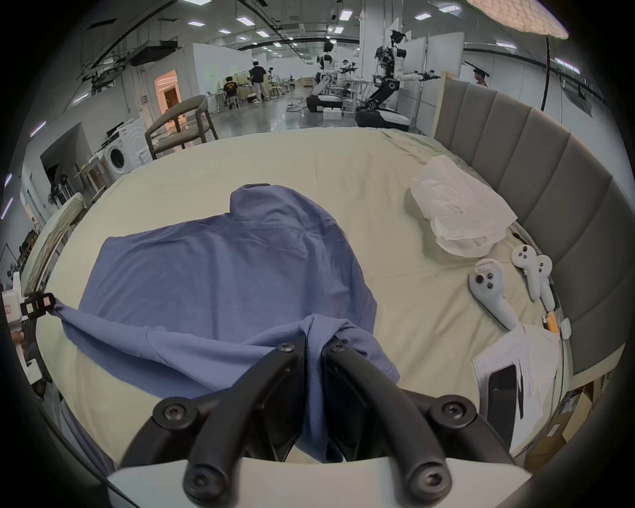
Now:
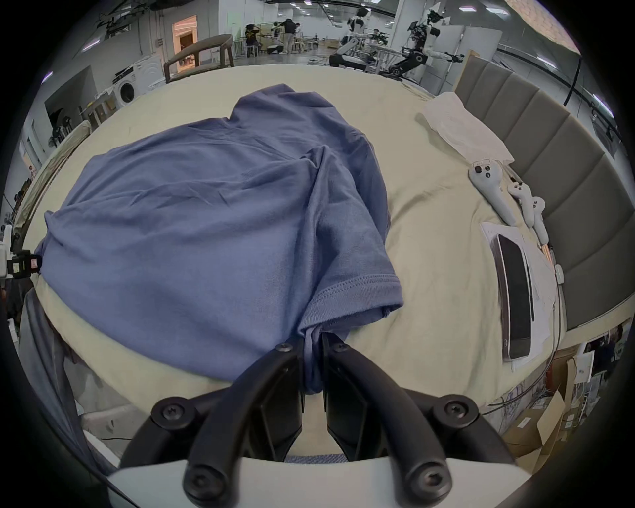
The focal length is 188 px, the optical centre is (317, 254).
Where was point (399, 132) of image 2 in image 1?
[387, 256]
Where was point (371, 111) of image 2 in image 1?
[353, 224]
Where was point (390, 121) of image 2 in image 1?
[375, 235]
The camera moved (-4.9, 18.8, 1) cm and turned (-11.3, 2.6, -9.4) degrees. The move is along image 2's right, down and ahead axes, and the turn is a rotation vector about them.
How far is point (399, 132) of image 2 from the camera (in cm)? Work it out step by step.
Match in image 1: (387, 256)
Lens distortion: too large to triangulate
Estimated depth: about 27.7 cm
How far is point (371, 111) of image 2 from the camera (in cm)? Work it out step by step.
Match in image 1: (353, 224)
Lens distortion: too large to triangulate
Estimated depth: about 30.7 cm
